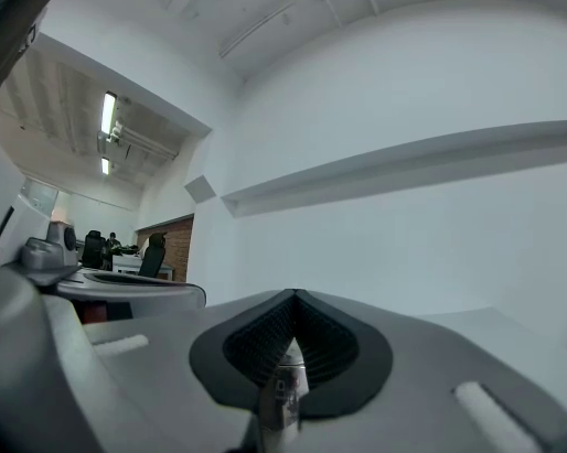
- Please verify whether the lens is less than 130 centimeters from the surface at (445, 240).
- yep
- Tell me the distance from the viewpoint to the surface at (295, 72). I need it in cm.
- Approximately 112.2 centimeters.
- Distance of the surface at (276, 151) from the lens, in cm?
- Close to 101.3 centimeters.
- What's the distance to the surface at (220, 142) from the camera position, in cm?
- 141.1 centimeters, roughly.
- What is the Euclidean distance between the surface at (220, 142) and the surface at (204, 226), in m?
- 0.781 meters
